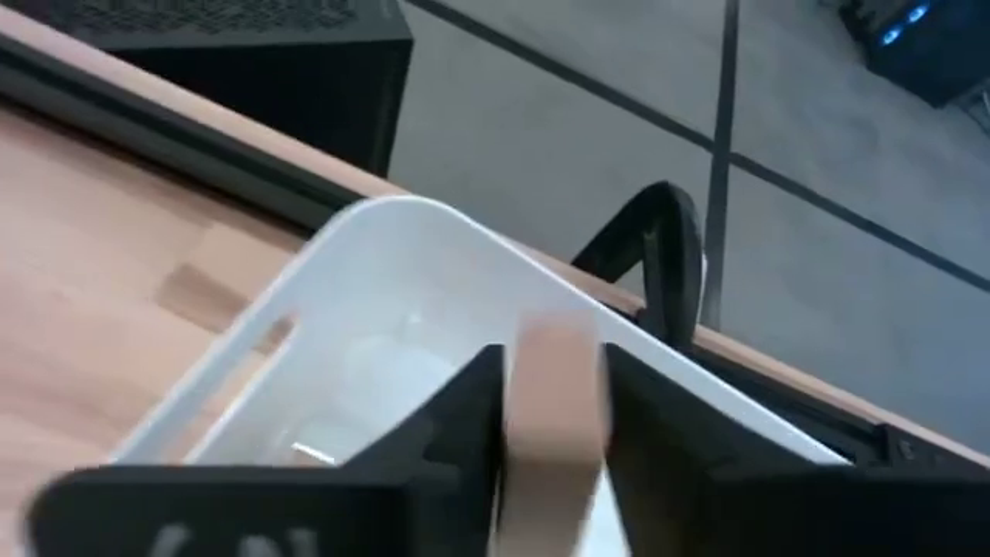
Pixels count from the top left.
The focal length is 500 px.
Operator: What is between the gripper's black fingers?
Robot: A tan, block-shaped object
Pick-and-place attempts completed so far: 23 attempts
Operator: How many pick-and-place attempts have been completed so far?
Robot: 23 attempts
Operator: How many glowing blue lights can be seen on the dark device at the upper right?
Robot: Two
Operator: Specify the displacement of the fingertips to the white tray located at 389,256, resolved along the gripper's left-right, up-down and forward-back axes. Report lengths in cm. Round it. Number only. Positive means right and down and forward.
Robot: [-4, -1, +4]
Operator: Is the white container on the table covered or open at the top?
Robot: The white container is open at the top.
